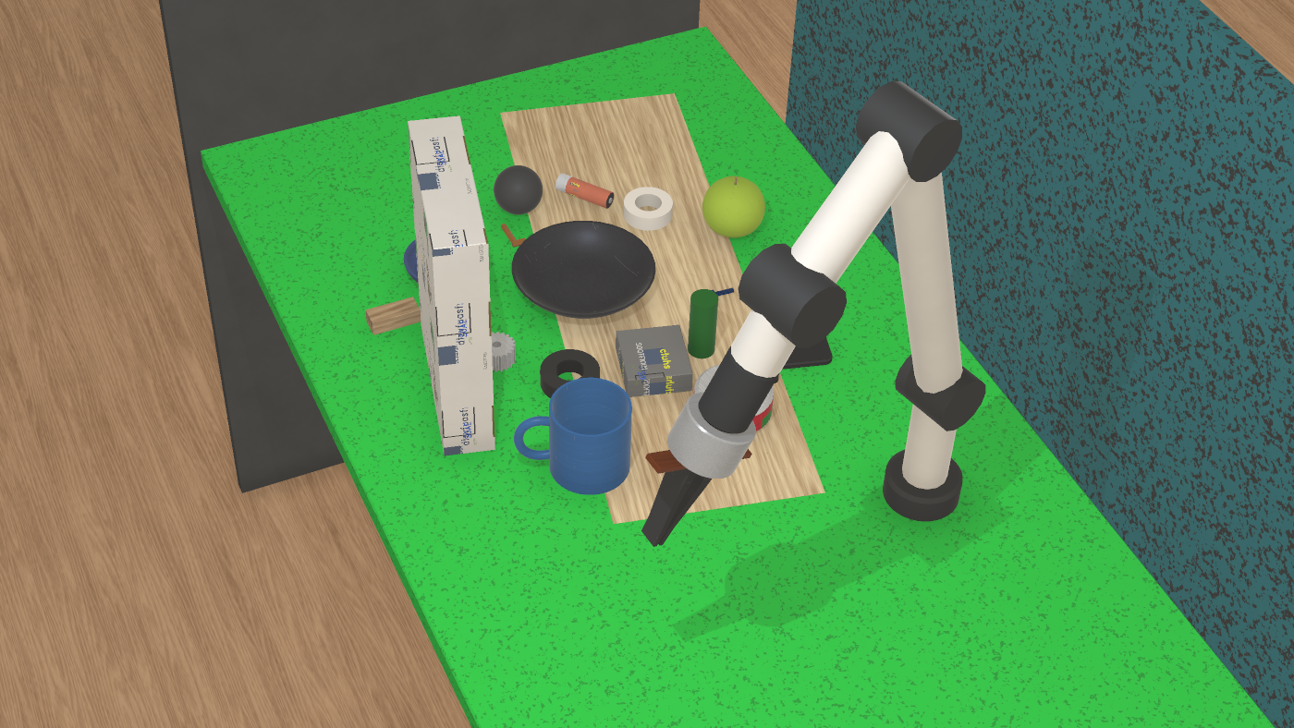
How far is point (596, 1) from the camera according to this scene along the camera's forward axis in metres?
2.678

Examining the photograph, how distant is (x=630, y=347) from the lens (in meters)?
2.243

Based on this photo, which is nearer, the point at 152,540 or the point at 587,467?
the point at 587,467

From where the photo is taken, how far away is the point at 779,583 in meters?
2.047

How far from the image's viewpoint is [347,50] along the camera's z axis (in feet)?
8.396

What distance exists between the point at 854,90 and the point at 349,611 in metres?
0.997

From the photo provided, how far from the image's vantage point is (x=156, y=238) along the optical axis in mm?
3399

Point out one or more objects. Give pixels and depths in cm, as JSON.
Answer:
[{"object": "block", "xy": [393, 315], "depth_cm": 228.2}]

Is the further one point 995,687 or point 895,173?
point 995,687

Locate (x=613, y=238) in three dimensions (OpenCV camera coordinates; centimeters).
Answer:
(-3.9, -14.6, 238.3)

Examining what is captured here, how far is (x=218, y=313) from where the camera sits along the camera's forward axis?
9.035ft

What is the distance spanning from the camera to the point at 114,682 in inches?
108.37

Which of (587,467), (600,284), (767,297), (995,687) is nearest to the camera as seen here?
(767,297)

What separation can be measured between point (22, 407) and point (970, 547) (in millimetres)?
1643

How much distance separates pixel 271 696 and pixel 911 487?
1058 millimetres

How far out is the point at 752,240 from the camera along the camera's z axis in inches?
95.27

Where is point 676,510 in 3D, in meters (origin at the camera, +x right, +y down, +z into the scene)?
(0.026, 0.129, 1.800)

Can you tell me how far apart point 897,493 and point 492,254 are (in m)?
0.588
